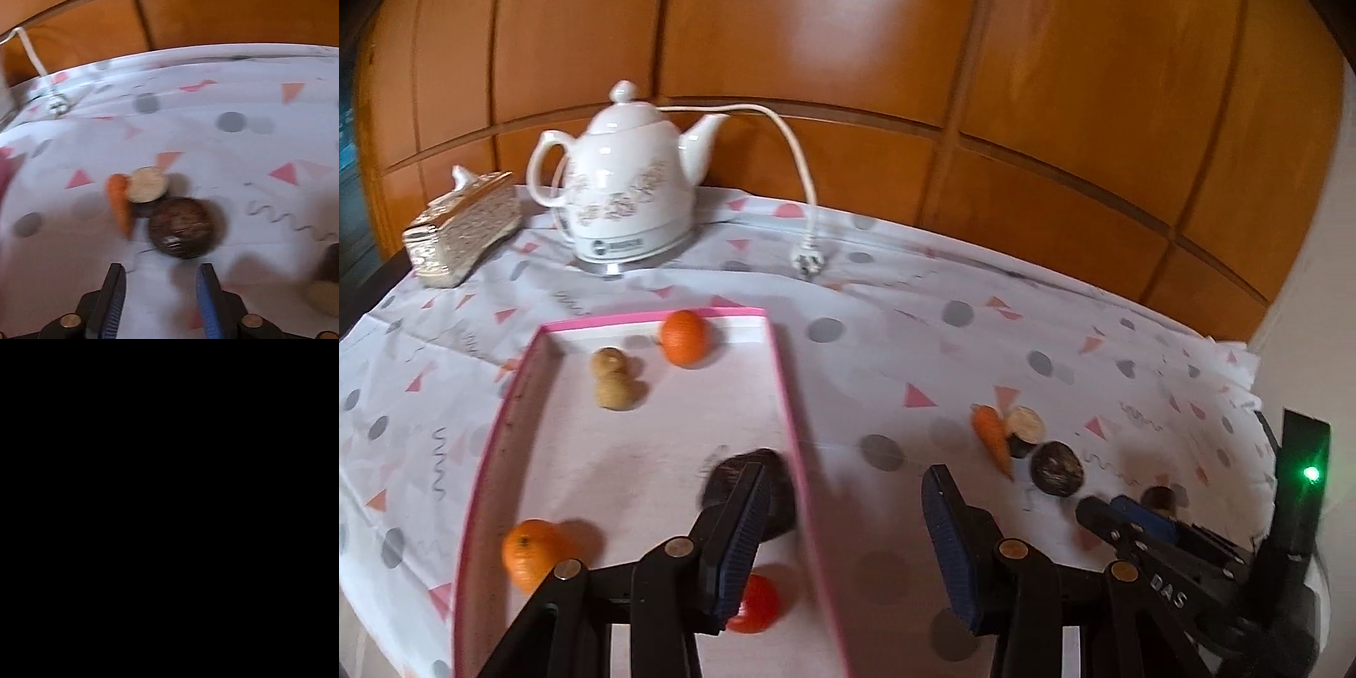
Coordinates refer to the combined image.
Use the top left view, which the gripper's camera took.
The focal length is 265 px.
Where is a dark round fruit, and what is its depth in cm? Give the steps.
Position in the image: (181, 228)
Edge pixels: (147, 228), (216, 228)
Apparent span = 216 - 147 = 69 px
Actual span ~ 4.3 cm
Depth = focal length * actual span / apparent span = 265 * 4.3 / 69 = 16.5 cm
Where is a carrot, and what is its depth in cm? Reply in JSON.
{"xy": [120, 203], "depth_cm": 19.2}
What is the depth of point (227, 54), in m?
0.345
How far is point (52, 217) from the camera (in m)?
0.212
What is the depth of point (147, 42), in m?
0.384
